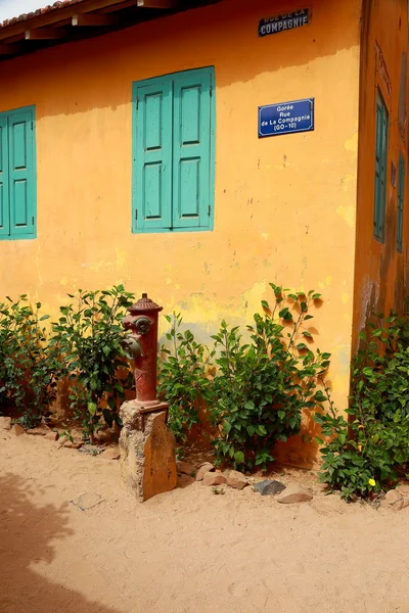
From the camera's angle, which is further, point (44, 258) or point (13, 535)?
point (44, 258)

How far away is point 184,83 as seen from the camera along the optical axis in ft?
16.1

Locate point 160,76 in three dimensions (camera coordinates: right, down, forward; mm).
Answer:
(-412, -2136, 5070)

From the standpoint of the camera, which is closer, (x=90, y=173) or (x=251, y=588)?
(x=251, y=588)

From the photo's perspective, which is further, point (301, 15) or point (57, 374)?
point (57, 374)

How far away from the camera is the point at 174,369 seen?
180 inches

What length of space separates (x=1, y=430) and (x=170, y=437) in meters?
2.21

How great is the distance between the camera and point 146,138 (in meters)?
5.18

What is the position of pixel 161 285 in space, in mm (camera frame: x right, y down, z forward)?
(-408, -197, 5145)

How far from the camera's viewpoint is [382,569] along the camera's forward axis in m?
3.04

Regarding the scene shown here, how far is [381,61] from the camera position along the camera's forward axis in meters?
5.03

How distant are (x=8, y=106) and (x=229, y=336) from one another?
3983mm

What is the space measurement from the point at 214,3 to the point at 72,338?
125 inches

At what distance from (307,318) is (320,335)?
7.0 inches

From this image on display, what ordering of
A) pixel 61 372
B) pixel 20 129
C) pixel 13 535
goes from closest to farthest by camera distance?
pixel 13 535 → pixel 61 372 → pixel 20 129

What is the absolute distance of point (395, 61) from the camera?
19.9 feet

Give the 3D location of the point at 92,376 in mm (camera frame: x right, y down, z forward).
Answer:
(-963, 602, 4707)

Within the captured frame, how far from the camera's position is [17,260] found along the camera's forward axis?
246 inches

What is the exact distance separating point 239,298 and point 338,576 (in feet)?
7.74

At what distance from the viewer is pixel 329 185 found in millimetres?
4297

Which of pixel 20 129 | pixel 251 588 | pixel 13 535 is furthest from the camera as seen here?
pixel 20 129

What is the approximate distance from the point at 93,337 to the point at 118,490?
1.44 metres

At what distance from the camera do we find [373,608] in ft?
8.94
